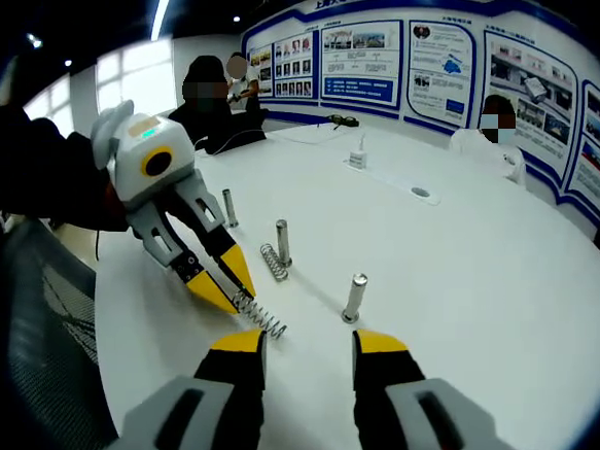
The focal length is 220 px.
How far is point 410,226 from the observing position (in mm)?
304

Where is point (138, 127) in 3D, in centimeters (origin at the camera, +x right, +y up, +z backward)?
(-11.7, 7.1, -11.2)

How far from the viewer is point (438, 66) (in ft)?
4.153

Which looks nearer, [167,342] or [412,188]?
[167,342]

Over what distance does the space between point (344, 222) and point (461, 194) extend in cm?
33.2

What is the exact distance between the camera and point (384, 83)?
1820 mm

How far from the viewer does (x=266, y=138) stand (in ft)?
2.484

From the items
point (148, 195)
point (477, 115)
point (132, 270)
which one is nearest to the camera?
point (148, 195)

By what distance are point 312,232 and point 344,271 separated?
80 mm

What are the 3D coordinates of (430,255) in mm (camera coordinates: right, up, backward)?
(173, -41, -249)

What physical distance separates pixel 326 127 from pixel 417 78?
148.1 cm

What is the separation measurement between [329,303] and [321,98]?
118.25 inches

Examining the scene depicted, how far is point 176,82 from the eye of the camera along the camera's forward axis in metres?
3.067

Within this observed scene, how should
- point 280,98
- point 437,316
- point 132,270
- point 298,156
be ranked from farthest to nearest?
1. point 280,98
2. point 298,156
3. point 132,270
4. point 437,316

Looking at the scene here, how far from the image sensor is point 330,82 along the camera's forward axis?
92.61 inches

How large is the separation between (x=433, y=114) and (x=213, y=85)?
1.885 meters

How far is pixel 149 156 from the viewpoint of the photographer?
117 millimetres

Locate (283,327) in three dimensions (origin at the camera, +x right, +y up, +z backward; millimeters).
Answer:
(-15, -88, -170)

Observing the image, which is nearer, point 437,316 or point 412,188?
point 437,316

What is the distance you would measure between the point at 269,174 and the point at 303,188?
0.107m

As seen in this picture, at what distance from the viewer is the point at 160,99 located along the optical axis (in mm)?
3035

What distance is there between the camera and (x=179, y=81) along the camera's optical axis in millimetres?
3095

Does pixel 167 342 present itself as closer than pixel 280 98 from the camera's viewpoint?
Yes
